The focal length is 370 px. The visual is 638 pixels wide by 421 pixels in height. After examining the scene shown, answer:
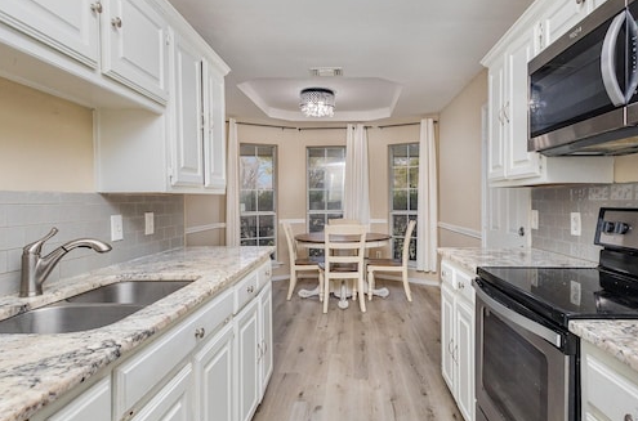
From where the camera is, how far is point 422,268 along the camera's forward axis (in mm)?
4935

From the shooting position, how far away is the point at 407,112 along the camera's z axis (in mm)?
4749

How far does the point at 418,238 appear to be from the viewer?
493 centimetres

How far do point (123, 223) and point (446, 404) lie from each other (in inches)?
81.0

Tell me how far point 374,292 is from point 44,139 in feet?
11.8

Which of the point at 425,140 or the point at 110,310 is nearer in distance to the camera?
the point at 110,310

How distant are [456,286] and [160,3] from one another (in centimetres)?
200

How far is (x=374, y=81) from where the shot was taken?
382 centimetres

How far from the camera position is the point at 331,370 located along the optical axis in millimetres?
2642

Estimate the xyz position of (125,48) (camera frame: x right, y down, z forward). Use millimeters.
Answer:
(-735, -625, 1482)

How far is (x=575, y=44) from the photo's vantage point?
4.17 feet

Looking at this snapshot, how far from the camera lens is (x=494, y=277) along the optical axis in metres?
1.44

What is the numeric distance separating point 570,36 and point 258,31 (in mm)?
1892

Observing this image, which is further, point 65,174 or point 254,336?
point 254,336

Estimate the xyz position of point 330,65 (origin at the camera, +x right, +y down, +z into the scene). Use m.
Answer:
(0.11, -1.22, 3.10)

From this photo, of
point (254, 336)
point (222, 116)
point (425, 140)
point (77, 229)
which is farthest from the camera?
point (425, 140)

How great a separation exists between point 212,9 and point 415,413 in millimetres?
2631

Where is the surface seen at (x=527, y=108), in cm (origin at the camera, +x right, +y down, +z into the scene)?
(100, -48, 168)

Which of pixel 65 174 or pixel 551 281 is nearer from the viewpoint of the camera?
pixel 551 281

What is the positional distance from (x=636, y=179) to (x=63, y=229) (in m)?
2.37

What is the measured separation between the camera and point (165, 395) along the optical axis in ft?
3.67

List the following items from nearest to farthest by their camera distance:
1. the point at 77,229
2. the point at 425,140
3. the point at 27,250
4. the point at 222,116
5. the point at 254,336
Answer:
the point at 27,250
the point at 77,229
the point at 254,336
the point at 222,116
the point at 425,140

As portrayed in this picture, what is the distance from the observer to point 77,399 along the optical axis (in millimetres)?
776
